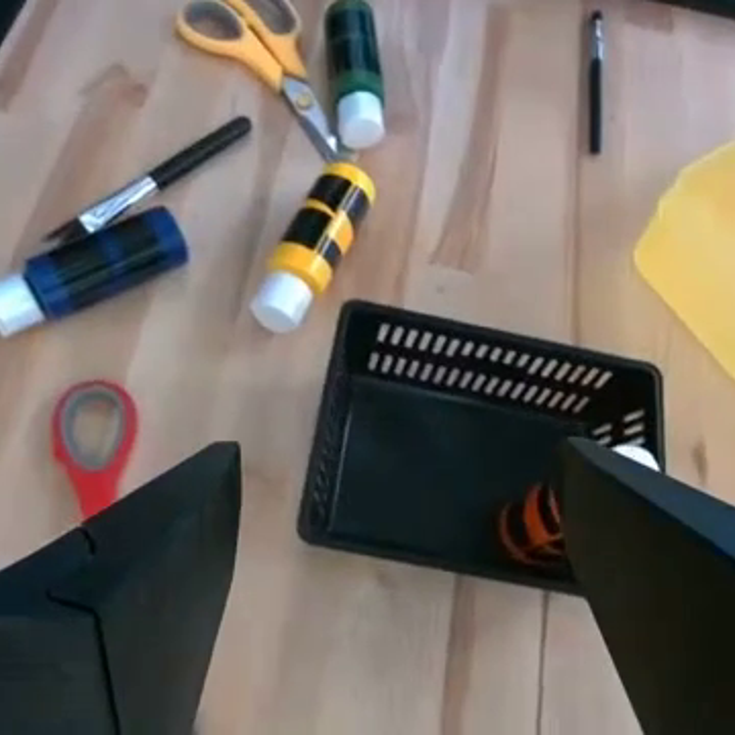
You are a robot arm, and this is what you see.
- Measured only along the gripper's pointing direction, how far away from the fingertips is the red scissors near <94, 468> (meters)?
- To be level with the red scissors near <94, 468>, the gripper must still advance 0.177 m.
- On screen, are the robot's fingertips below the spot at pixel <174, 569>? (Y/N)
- N.
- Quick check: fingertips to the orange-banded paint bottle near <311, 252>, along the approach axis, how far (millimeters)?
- Moving straight along its axis, the tool tip reaches the level of the orange-banded paint bottle near <311, 252> after 240 mm.
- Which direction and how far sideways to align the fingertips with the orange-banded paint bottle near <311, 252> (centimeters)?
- Compared with the fingertips, the orange-banded paint bottle near <311, 252> sits off to the side by 3.1 cm left.
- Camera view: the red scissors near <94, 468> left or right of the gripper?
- The red scissors near <94, 468> is positioned to the gripper's left.
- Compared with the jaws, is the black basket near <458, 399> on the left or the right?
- The black basket near <458, 399> is positioned to the gripper's right.
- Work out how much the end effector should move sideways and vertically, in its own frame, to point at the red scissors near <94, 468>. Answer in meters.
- The sideways and vertical offset from the gripper's axis to the red scissors near <94, 468> is 0.130 m left and 0.098 m down.
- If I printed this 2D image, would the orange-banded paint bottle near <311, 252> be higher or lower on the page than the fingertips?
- In the 2D image, the orange-banded paint bottle near <311, 252> appears higher than the fingertips.
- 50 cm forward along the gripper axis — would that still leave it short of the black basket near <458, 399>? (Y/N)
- N
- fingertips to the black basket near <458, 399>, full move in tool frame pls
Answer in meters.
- The TCP reaches the black basket near <458, 399> after a tool-frame translation of 0.045 m right, 0.083 m down and 0.224 m forward.
